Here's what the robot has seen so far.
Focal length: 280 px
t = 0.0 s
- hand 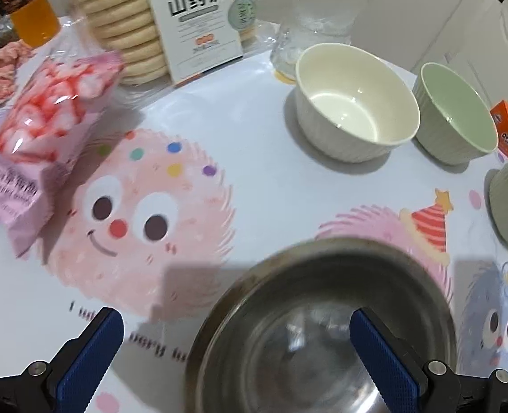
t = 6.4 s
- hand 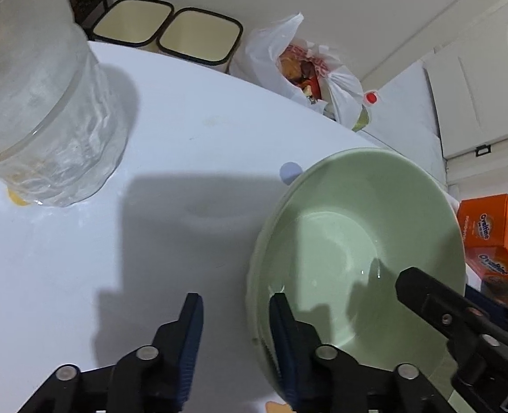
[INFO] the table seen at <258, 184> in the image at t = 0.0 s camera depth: 20.9 centimetres.
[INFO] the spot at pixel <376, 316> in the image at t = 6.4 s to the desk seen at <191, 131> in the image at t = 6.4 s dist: 14.3 centimetres.
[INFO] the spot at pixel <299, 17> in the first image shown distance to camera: 20.8 centimetres.
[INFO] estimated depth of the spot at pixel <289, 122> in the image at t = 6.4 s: 15.4 centimetres.
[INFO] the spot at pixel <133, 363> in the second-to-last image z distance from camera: 15.4 centimetres.
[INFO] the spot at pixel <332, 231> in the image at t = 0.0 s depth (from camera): 20.2 centimetres.
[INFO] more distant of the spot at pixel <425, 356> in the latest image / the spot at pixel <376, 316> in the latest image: The spot at pixel <376, 316> in the latest image.
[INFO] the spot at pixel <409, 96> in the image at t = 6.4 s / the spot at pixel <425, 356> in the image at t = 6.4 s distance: 144.1 centimetres.
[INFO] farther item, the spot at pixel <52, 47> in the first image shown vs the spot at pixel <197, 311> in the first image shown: The spot at pixel <52, 47> in the first image shown.
